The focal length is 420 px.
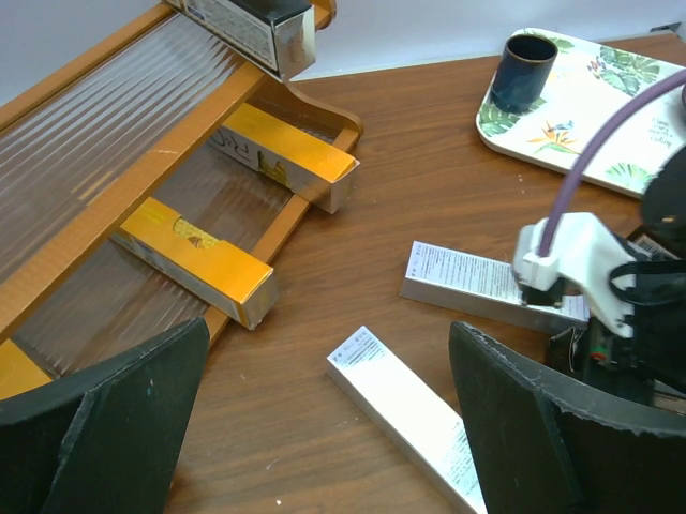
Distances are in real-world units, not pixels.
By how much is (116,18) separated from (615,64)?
71.2cm

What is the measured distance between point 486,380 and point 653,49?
83.4 cm

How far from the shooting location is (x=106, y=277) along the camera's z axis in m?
0.39

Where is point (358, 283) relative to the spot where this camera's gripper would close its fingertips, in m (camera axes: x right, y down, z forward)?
(0.017, -0.002, 0.273)

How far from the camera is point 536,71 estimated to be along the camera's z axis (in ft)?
1.68

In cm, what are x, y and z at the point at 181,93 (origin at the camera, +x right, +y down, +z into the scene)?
(-13.3, -13.2, 32.9)

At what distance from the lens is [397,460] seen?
335 millimetres

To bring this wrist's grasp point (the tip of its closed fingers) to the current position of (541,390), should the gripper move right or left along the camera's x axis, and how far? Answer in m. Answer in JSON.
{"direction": "right", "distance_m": 0.047}

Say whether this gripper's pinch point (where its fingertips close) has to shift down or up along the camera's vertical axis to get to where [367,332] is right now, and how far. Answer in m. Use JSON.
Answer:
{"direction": "down", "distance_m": 0.036}

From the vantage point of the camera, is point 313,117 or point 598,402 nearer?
point 598,402

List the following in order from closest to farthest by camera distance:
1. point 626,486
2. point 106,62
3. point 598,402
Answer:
point 626,486, point 598,402, point 106,62

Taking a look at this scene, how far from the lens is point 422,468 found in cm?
31.8

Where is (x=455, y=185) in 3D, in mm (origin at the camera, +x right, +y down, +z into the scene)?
(125, -89, 499)

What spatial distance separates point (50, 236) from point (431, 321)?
31.0 cm

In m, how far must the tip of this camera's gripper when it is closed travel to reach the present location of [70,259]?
0.18

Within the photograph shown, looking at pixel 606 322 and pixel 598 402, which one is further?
pixel 606 322

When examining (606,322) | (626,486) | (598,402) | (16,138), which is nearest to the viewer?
(626,486)

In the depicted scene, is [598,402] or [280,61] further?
[280,61]

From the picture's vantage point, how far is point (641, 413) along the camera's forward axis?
2.76 inches

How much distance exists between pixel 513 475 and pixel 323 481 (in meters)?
0.27

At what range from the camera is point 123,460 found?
92mm

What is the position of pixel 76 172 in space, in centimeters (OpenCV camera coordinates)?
(-18.6, -6.0, 28.1)

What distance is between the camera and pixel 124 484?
0.09 metres

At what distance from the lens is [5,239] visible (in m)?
0.25

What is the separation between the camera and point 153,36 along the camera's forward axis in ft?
1.21

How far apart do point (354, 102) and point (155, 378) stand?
530 millimetres

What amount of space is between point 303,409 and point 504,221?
0.30 meters
